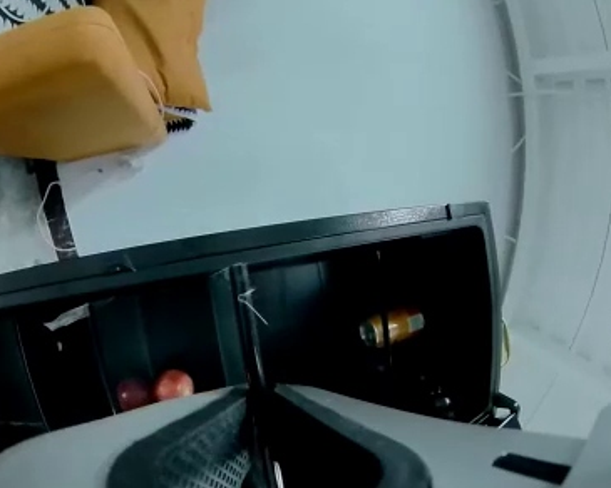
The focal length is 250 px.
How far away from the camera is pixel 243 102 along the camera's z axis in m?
0.842

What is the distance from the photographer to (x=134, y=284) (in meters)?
0.188

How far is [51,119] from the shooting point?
0.282 metres

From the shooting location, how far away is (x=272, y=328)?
51.3cm

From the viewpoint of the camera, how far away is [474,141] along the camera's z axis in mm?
1344

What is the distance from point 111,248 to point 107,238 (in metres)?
0.039

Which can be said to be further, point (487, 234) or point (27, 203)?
point (27, 203)

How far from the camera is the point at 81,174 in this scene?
66.5 cm

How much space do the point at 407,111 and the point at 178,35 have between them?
0.996 m

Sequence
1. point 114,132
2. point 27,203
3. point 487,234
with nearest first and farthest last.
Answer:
point 487,234 → point 114,132 → point 27,203

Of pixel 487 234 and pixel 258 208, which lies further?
pixel 258 208

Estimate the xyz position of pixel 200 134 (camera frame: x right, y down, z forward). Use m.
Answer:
(-0.357, -0.393, 0.805)

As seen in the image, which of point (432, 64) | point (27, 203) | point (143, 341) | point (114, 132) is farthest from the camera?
point (432, 64)

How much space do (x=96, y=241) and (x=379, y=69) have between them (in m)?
1.356

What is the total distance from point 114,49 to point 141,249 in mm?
284

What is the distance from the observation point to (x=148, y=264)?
18.8cm

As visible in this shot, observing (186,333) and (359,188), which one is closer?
(186,333)

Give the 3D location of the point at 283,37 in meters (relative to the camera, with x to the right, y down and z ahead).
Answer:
(-0.055, -0.806, 0.845)

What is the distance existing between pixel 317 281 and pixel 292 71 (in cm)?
82.5

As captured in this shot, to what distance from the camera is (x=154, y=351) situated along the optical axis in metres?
0.416

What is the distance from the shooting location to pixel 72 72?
20.0 centimetres

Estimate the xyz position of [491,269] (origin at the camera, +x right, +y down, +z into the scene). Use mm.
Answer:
(282, 34, 350)

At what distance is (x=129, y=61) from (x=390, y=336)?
24.18 inches
